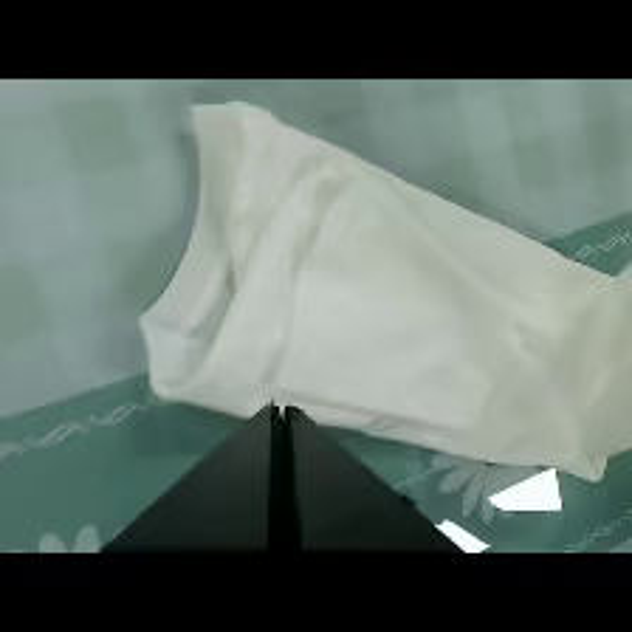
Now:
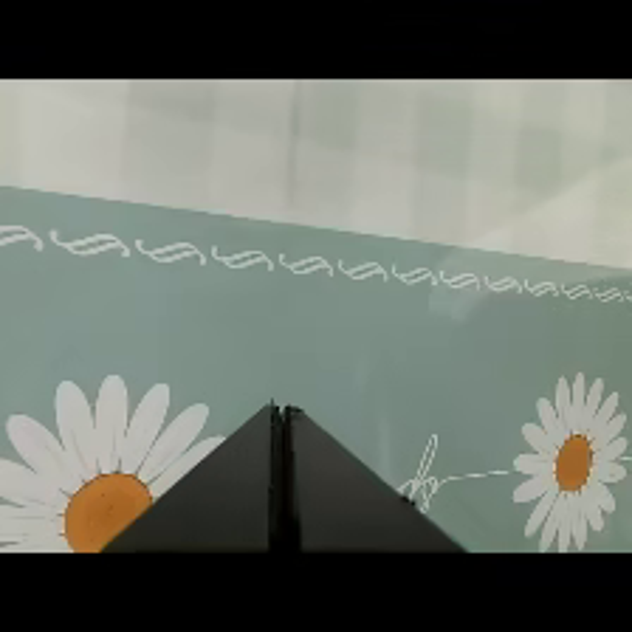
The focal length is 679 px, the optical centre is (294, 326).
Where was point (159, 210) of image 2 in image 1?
[26, 418]
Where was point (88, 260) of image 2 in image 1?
out of view
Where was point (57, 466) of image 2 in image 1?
out of view
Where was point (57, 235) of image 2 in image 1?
out of view
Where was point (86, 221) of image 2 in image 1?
out of view
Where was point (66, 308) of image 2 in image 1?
out of view
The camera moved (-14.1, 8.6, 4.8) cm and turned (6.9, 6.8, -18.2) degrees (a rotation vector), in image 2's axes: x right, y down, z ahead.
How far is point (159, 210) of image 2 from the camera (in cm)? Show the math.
In image 1: (26, 418)
Lens distortion: small
Corrected for the turn = (26, 418) rotated by (-6.9, -6.8, 18.2) degrees = (-107, 400)
Parallax in x = -107 − 159 = -266 px
Pixels from centre = -107 − 294 = -401 px
Depth = (focal length × move right − pixels from centre × move ahead) / parallax = (679 × (-14.1) − (-401) × 4.8) / (-266) = (-9573.9 − (-1924.8)) / (-266) = -7649.1 / (-266) = 28.8 cm
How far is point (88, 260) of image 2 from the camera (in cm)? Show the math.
In image 1: out of view, so can't triangulate
Depth by eye ≈ 27.2 cm
